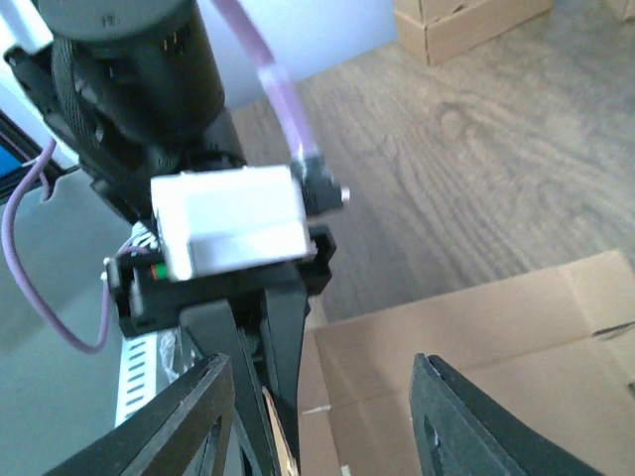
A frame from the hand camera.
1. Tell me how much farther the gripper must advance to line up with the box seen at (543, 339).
approx. 5.5 in
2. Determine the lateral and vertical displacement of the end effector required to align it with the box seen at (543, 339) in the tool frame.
right by 6.0 in, down by 4.1 in
